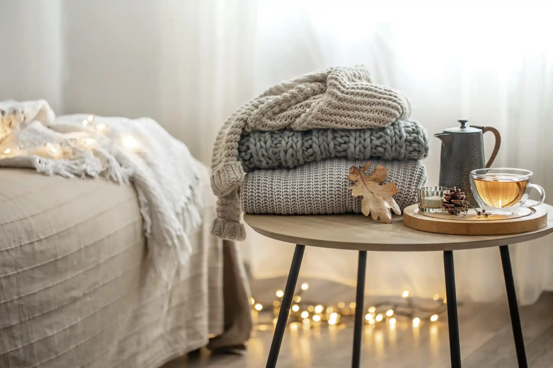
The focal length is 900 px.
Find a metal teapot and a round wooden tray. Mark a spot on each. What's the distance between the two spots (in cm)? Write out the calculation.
Metal teapot: pixel (464, 155), depth ≈ 160.2 cm
Round wooden tray: pixel (475, 222), depth ≈ 146.1 cm
Offset in the image plane ≈ 11.4 cm
Depth offset = 160.2 - 146.1 = 14.1 cm
Distance = sqrt(offset in the image plane^2 + depth offset^2) = sqrt(11.4^2 + 14.1^2) = 18.1 cm
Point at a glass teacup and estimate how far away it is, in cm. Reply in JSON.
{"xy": [503, 189], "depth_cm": 150.7}
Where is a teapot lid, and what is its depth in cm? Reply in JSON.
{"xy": [462, 128], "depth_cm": 161.1}
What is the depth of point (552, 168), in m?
2.319
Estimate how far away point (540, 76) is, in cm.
227.6
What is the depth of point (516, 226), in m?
1.470
